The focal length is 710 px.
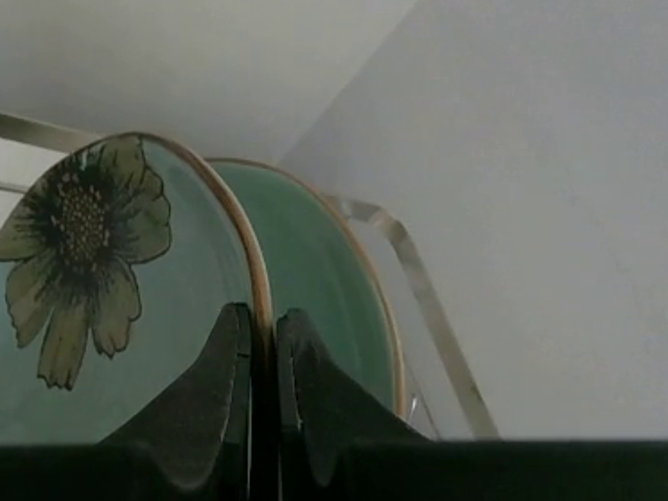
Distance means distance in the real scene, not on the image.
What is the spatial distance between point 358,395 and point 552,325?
0.439 metres

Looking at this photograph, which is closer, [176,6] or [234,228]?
[234,228]

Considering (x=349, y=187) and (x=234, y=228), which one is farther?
(x=349, y=187)

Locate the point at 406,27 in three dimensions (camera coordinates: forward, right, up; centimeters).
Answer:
(64.4, 6.6, 20.3)

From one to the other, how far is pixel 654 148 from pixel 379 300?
352 mm

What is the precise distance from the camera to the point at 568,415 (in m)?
0.492

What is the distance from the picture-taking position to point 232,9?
57.1 cm

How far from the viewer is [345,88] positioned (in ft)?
2.271

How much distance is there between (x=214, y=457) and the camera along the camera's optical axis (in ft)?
0.241

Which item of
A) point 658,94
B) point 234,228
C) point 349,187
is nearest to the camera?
point 234,228

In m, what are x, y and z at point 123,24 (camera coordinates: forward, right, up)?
(0.541, -0.167, 0.179)

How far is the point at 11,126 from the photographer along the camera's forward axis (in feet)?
0.904

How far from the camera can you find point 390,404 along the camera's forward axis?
18.0 cm

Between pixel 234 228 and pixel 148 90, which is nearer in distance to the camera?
pixel 234 228

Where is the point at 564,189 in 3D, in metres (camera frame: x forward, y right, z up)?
(0.515, 0.164, 0.044)

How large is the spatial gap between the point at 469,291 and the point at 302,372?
18.42 inches

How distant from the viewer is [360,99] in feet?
2.216

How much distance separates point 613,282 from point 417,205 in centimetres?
18.0

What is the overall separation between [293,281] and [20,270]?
101 millimetres

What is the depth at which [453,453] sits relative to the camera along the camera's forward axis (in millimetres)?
36

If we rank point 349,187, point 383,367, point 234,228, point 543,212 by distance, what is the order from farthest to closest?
point 349,187 → point 543,212 → point 383,367 → point 234,228

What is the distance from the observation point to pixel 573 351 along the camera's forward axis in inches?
19.53

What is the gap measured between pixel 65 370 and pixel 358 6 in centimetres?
49.2
